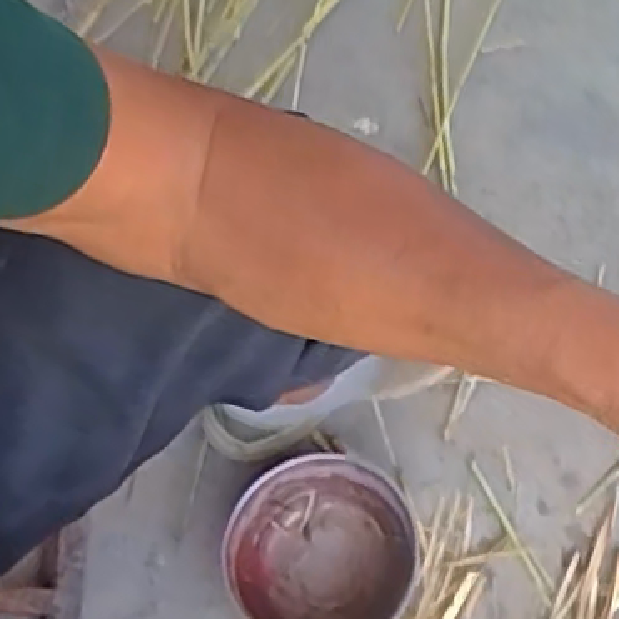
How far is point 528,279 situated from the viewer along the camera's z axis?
0.32 metres

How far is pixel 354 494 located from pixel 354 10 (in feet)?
1.98

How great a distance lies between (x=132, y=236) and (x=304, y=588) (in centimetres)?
52.8

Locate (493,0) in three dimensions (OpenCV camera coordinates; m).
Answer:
(0.241, -0.407, 1.191)

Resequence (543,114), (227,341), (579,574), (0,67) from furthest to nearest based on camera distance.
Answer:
1. (543,114)
2. (579,574)
3. (227,341)
4. (0,67)

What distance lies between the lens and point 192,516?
87.3cm

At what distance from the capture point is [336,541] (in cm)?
84.8

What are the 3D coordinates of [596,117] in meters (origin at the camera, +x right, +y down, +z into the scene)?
(0.335, -0.224, 1.049)

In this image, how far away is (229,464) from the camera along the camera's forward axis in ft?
2.93

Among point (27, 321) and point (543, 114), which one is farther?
point (543, 114)

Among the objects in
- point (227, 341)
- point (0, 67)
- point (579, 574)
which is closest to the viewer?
point (0, 67)

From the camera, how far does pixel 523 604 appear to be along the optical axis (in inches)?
32.36

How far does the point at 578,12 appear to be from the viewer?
111.4 centimetres

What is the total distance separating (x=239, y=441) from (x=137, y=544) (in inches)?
5.03

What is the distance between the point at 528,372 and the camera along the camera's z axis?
328mm

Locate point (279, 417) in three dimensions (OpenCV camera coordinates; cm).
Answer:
(-2.5, 9.3, 81.4)

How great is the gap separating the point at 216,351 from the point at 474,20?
873 millimetres

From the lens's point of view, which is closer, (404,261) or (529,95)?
(404,261)

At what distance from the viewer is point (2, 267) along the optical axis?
1.622ft

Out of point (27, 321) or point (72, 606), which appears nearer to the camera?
point (27, 321)

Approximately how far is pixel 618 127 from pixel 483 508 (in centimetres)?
47.7

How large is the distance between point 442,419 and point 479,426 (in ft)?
0.12

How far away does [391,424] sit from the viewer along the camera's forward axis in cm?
89.7
